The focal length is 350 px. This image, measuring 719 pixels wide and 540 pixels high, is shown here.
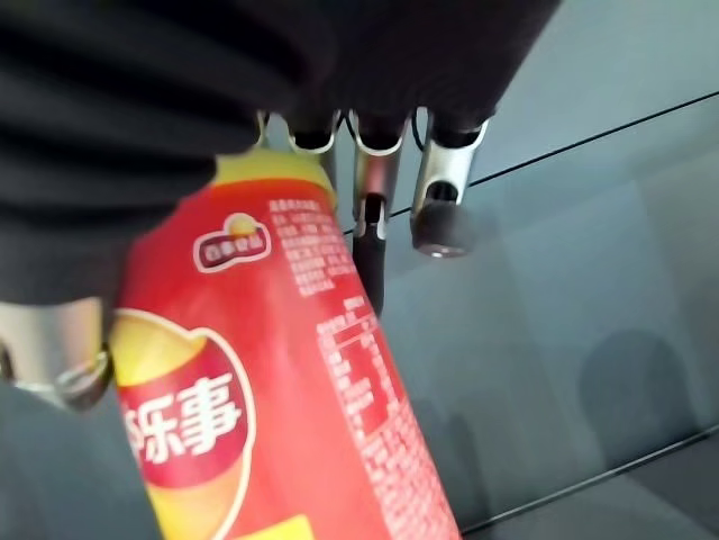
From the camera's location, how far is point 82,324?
0.07 metres

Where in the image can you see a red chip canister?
(270, 381)

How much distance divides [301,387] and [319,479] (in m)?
0.02

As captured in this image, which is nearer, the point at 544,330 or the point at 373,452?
the point at 373,452

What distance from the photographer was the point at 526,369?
251 mm

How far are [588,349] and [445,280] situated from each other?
0.356ft

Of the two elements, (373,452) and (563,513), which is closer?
(373,452)

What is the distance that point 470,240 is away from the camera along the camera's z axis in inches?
4.47

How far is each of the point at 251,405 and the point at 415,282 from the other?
0.20 metres

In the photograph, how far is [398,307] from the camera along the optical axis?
0.26 m

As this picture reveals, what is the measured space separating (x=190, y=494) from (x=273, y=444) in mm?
19

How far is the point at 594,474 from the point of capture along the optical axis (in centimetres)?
24.2

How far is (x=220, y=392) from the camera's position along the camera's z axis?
0.235 ft

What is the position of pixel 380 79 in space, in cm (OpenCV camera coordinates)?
(0.7, -3.7, 6.3)

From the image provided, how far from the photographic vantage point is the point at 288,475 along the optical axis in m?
0.07

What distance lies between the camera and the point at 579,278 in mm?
254

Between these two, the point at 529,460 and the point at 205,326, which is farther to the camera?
the point at 529,460

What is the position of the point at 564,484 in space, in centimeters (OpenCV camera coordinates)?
(15.2, 13.4, 24.3)
